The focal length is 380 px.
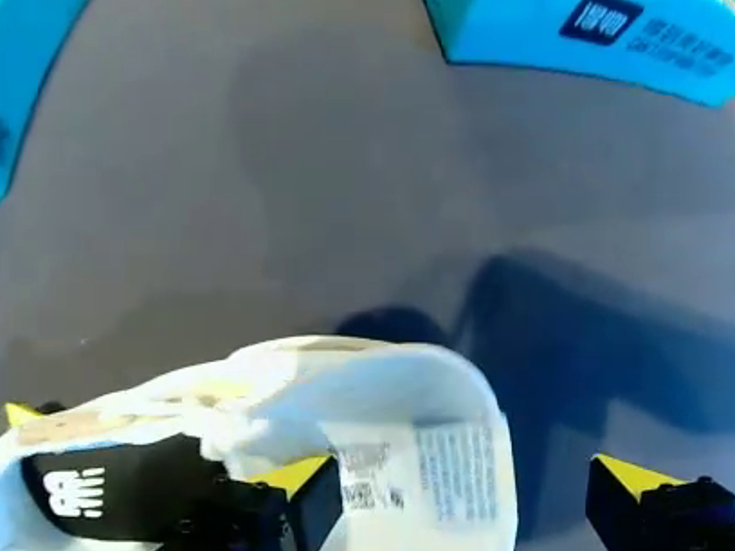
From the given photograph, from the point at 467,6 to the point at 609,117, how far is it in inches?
6.29

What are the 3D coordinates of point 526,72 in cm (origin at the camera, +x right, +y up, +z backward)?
(11.9, 17.3, -26.3)

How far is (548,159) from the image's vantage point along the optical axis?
24.3cm

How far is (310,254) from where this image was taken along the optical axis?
0.218 metres

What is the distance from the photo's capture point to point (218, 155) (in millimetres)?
231

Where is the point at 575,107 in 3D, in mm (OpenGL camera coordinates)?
(160, 147, -259)

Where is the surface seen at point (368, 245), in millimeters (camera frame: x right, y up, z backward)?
(0, 17, -220)

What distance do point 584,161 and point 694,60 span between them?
0.611 ft

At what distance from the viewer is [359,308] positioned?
0.695 ft

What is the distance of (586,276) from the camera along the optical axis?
22.3 cm

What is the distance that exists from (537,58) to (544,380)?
9.92 inches

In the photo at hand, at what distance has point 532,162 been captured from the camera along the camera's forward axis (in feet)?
0.791

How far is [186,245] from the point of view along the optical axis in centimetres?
21.6

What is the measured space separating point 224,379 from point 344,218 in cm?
11.2

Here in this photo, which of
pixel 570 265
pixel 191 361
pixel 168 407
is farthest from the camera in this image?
pixel 570 265

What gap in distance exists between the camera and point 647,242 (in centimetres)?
23.3

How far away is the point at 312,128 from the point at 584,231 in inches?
7.79

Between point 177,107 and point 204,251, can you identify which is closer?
point 204,251

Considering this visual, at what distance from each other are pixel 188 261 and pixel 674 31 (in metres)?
0.401

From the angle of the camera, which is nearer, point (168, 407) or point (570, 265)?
point (168, 407)

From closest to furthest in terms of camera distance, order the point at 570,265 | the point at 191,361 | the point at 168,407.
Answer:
1. the point at 168,407
2. the point at 191,361
3. the point at 570,265

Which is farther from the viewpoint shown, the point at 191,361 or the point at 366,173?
the point at 366,173

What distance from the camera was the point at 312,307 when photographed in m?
0.211
